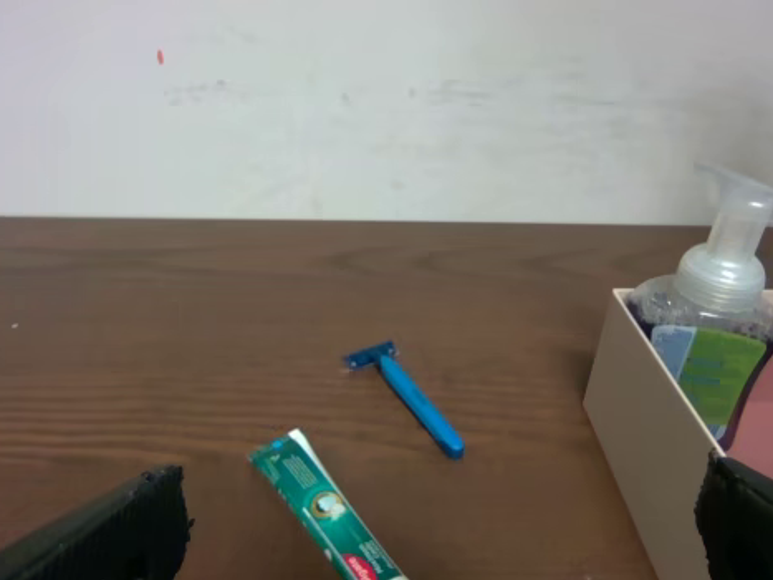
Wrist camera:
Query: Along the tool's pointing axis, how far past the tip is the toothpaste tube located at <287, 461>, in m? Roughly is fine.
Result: Estimated 0.16 metres.
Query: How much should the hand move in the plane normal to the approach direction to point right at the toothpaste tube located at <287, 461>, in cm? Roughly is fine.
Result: The in-plane displacement from the gripper axis to the toothpaste tube located at <287, 461> amounts to 8 centimetres left and 14 centimetres down.
